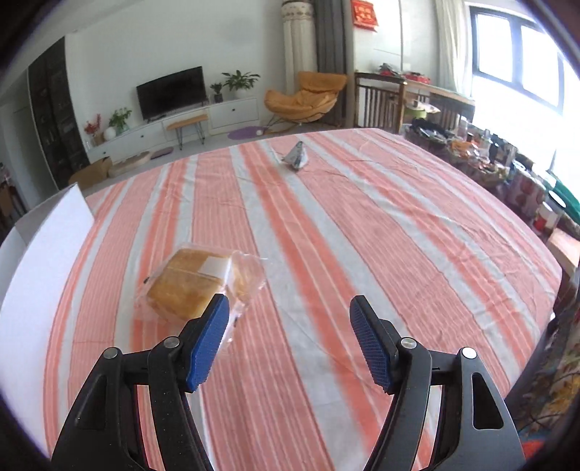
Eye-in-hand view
How far does the camera sit from the wrapped cake near (198, 283)? [centimetres] Answer in a sentence. -> It's 16.4 centimetres away.
Check which of the small foil packet near (296, 157) and pixel (291, 114) is farther from the camera. Tell me briefly. -> Pixel (291, 114).
So how far away from us is pixel (408, 185) in this picture? [centimetres] Answer in a sentence. -> I'd say 33.9 centimetres.
